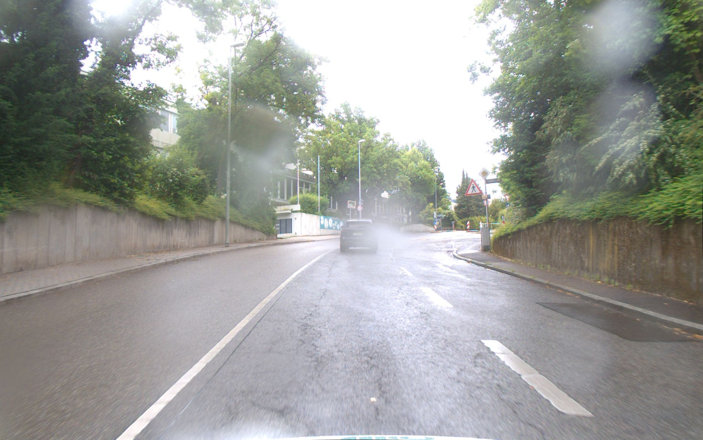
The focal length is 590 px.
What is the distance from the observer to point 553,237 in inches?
710

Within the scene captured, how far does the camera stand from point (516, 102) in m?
21.0

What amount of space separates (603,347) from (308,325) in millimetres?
4013

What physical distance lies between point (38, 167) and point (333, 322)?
423 inches

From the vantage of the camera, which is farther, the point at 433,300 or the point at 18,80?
the point at 18,80

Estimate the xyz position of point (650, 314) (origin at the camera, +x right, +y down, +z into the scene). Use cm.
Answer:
(488, 155, 984)

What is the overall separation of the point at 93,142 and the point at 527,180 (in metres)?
15.4

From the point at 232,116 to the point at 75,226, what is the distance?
19.4 meters

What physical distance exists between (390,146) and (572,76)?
59073 millimetres

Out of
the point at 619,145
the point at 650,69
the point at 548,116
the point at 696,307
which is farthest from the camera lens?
the point at 548,116

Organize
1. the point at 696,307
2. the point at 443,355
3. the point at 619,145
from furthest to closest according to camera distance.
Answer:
the point at 619,145 > the point at 696,307 > the point at 443,355

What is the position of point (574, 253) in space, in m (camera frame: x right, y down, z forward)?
(6.00, 0.98, 16.37)

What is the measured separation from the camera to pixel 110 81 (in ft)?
63.9

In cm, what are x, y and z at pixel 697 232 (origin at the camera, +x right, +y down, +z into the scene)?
(617, 28, 1072)

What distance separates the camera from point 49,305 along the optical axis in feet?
34.3

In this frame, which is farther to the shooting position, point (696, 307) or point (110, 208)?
point (110, 208)

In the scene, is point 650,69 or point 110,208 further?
point 110,208

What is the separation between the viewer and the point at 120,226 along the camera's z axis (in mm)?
21285

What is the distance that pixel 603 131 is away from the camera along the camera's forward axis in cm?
1368

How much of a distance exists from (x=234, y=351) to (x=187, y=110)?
143 feet

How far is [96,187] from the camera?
2080cm

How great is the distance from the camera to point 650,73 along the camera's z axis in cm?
1227

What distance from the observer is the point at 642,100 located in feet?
39.2
